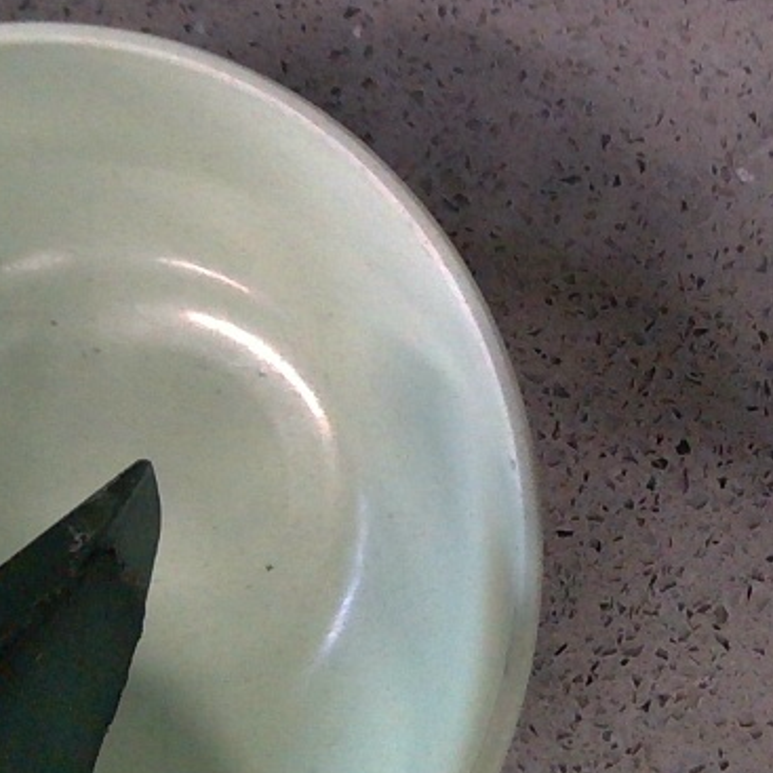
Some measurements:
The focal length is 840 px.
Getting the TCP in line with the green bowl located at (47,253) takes 0.073 metres to the left and 0.003 metres up.
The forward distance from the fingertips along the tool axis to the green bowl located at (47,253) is 0.055 metres.
